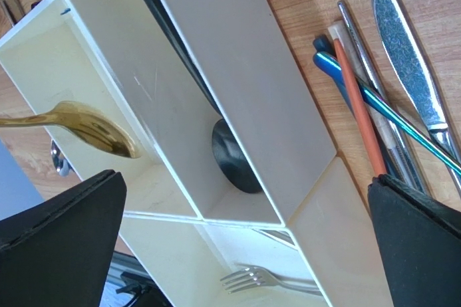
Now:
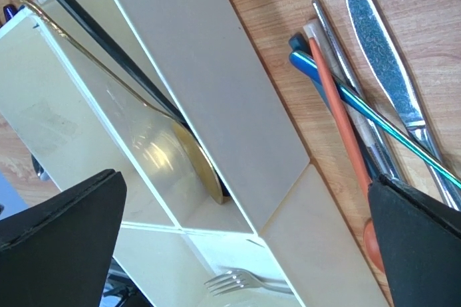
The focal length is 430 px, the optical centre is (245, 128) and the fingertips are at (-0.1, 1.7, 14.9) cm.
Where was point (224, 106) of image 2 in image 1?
[254, 102]
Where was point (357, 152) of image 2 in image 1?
[378, 154]
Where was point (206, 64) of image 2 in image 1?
[238, 60]
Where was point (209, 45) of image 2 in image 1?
[241, 42]
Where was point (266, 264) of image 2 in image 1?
[284, 260]
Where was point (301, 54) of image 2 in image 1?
[325, 56]
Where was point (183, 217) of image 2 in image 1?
[205, 208]
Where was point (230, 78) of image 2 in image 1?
[260, 75]
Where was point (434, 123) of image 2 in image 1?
[457, 126]
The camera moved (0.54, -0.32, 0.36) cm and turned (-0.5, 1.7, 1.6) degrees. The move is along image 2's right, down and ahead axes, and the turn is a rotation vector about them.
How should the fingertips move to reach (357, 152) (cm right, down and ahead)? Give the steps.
Same point in image 1: (378, 154)
Lens distortion: small
Without the rotation = (378, 154) rotated by (0.5, -1.7, -1.6) degrees = (365, 147)
Parallax in x = 365 - 357 = 8 px, too small to triangulate
Depth by eye ~ 24.8 cm
Right of the camera = (x - centre x) * depth / focal length = (357 - 245) * 24.8 / 430 = 6.5 cm
Down from the camera = (y - centre y) * depth / focal length = (152 - 128) * 24.8 / 430 = 1.4 cm
From the fingertips = (right, down, depth) - fingertips = (6.5, 1.4, 24.8) - (-0.1, 1.7, 14.9) = (6.6, -0.3, 9.9) cm
Between the fingers? no
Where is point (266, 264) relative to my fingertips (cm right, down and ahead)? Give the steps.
Same point in image 1: (284, 260)
Lens distortion: small
Without the rotation = (284, 260) rotated by (0.5, -1.7, -1.6) degrees = (275, 255)
Parallax in x = 275 - 266 = 9 px, too small to triangulate
Depth by eye ~ 39.1 cm
Right of the camera = (x - centre x) * depth / focal length = (266 - 245) * 39.1 / 430 = 1.9 cm
Down from the camera = (y - centre y) * depth / focal length = (264 - 128) * 39.1 / 430 = 12.4 cm
From the fingertips = (right, down, depth) - fingertips = (1.9, 12.4, 39.1) - (-0.1, 1.7, 14.9) = (2.0, 10.7, 24.2) cm
Between the fingers? no
